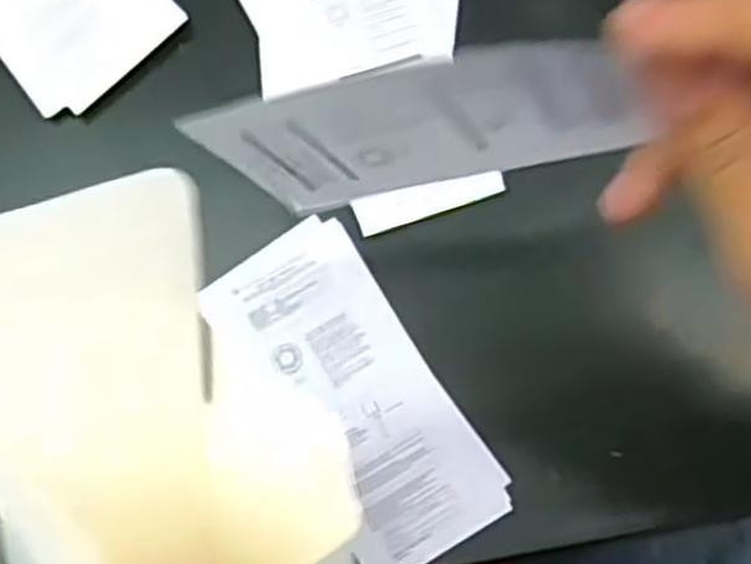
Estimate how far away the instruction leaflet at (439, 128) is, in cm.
22.5
